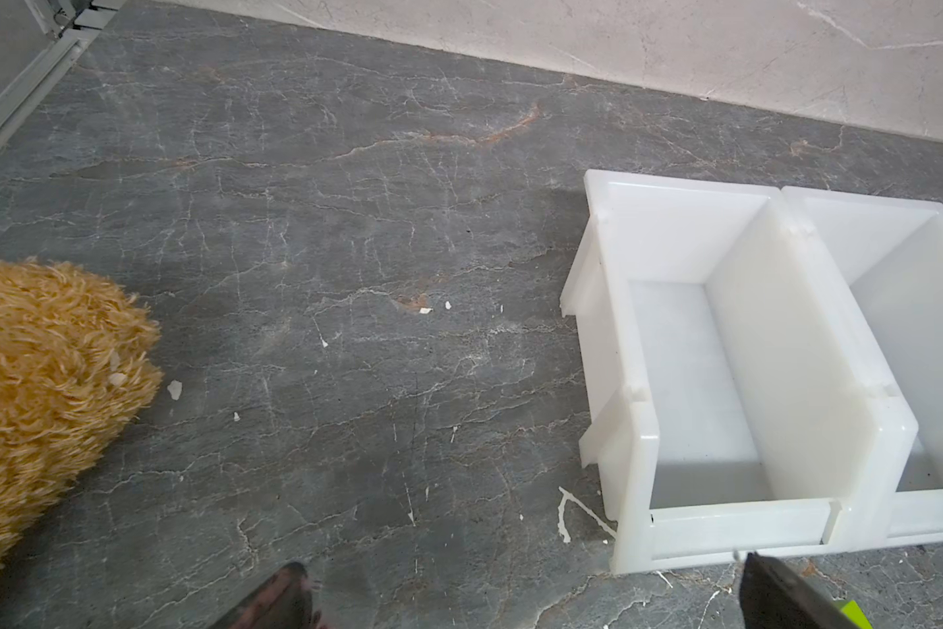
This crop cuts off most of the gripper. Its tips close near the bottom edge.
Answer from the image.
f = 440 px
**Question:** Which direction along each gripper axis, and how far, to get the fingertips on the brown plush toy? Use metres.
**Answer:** Left: 0.161 m / up: 0.016 m / forward: 0.060 m.

